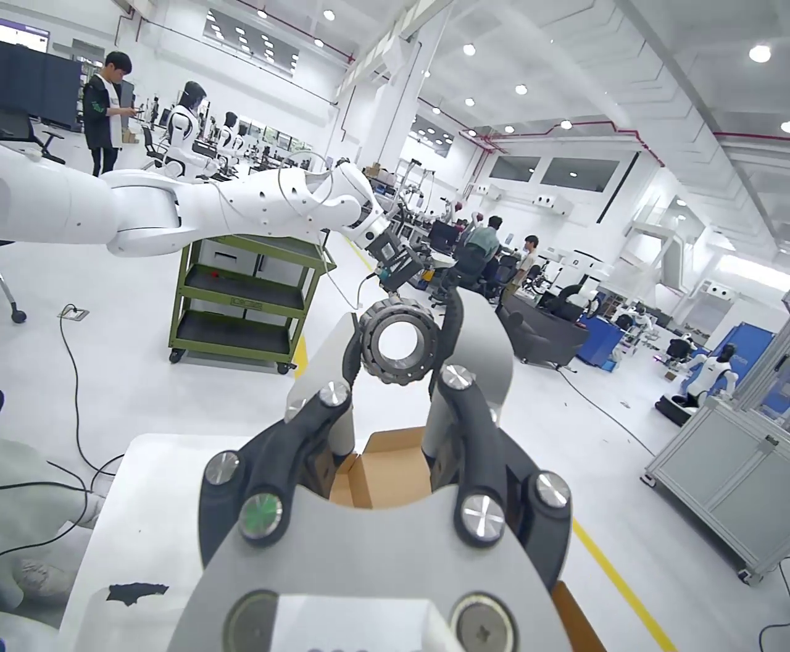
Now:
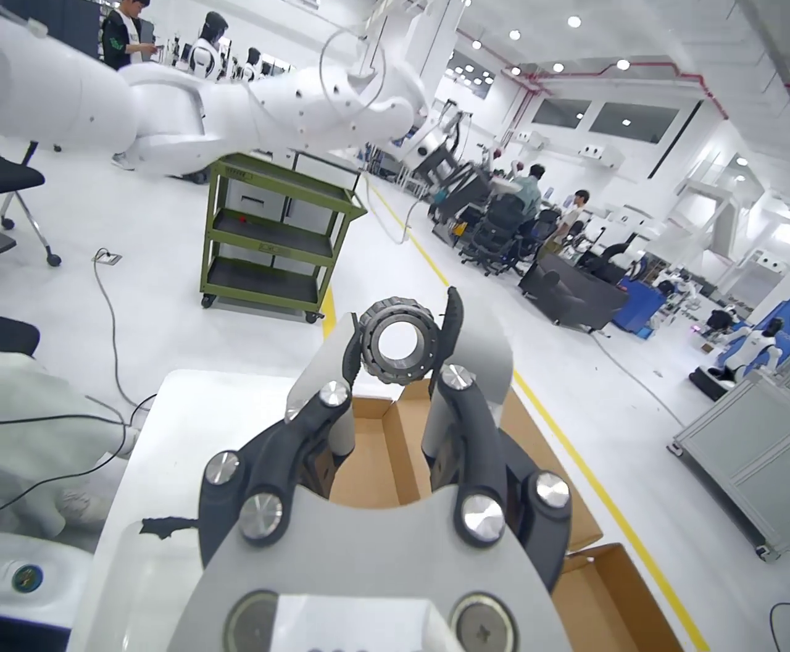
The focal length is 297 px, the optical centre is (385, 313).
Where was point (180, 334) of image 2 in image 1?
[145, 392]
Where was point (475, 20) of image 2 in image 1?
[434, 89]
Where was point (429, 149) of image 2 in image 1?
[376, 233]
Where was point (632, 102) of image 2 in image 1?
[577, 156]
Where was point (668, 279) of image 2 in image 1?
[626, 313]
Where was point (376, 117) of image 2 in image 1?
[329, 211]
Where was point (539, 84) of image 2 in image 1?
[493, 144]
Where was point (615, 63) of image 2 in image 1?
[559, 123]
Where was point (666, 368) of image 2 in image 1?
[633, 398]
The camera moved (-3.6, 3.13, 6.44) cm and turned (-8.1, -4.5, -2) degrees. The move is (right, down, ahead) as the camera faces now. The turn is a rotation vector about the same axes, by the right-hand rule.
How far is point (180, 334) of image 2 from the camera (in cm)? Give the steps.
Match in image 1: (145, 392)
Lens distortion: small
Without the rotation = (145, 392) rotated by (8.1, 4.5, 2) degrees = (185, 338)
Disparity in x = 185 − 180 = 5 px, too small to triangulate
Depth by eye ≈ 142.4 cm
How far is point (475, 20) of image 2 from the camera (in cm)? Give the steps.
Match in image 1: (434, 89)
Lens distortion: too large to triangulate
Depth by eye ≈ 527.0 cm
